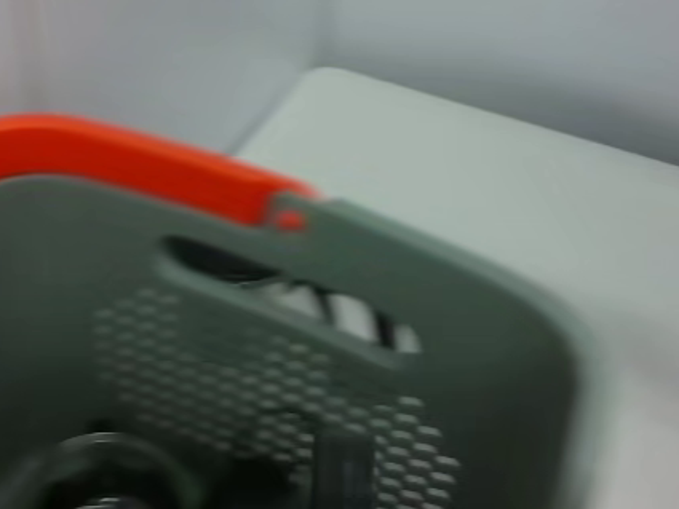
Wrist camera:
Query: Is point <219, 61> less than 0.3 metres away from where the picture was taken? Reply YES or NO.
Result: NO
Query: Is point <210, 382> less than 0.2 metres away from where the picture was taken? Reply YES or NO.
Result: NO
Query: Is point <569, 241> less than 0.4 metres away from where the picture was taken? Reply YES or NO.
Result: NO
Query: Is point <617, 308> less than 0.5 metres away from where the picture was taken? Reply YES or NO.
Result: NO
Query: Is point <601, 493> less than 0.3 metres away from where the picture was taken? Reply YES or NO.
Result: NO
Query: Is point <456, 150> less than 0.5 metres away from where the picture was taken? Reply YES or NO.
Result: NO
